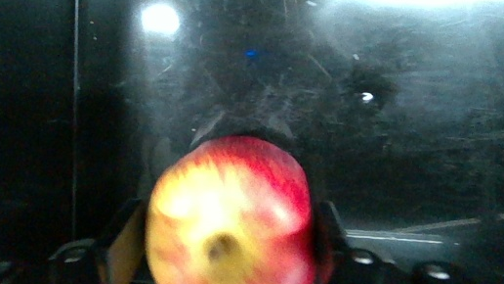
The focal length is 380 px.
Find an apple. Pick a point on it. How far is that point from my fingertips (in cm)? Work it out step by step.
Where the fingertips would meet: at (229, 233), depth ≈ 16.4 cm
Apple: at (229, 220), depth ≈ 13.5 cm
Ahead = object depth - fingertip depth = 13.5 - 16.4 = -2.9 cm
Right of the fingertips ≈ 0.2 cm
Down from the fingertips ≈ -1.6 cm
Total distance = sqrt(ahead^2 + right^2 + down^2) = sqrt((-2.9)^2 + 0.2^2 + (-1.6)^2) = 3.3 cm
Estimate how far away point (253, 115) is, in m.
0.193
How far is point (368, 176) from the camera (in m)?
0.195
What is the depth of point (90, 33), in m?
0.191
